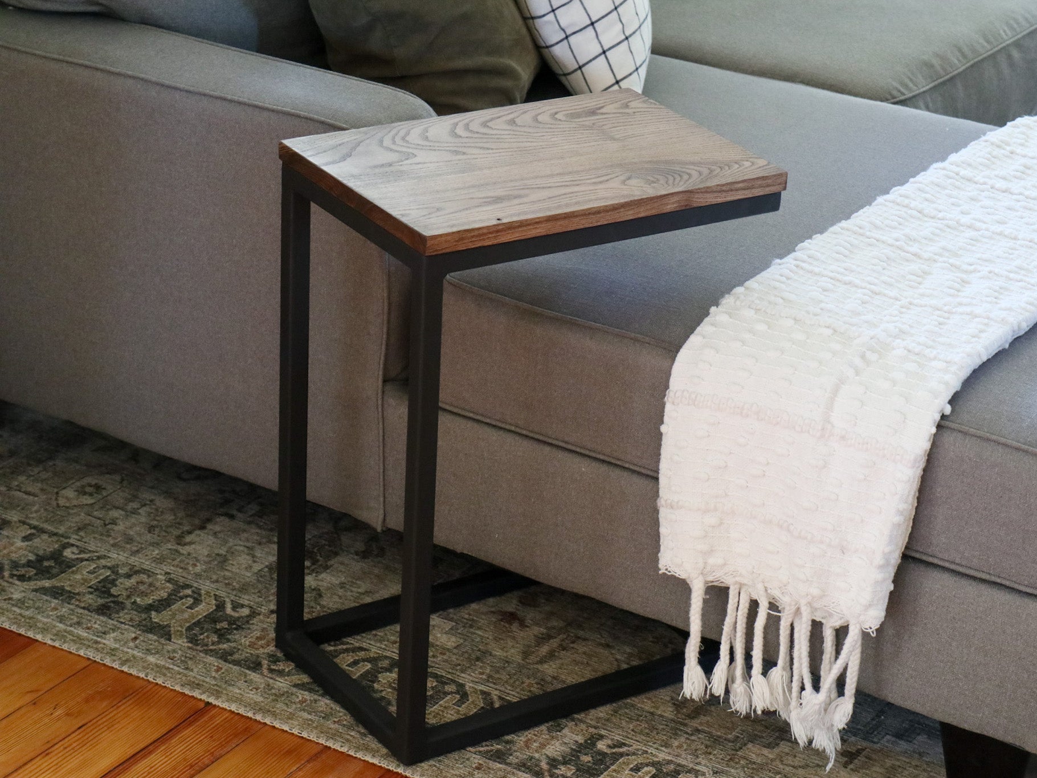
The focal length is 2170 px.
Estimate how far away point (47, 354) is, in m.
2.923
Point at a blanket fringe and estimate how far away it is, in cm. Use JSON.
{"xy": [784, 675], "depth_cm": 243.3}
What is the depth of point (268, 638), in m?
2.699
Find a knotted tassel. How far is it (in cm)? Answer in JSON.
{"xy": [802, 681], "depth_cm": 243.7}
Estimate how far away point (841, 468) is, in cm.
230.0
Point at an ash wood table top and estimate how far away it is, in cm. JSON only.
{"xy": [529, 170], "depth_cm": 236.5}
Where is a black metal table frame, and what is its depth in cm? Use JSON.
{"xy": [420, 488], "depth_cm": 233.9}
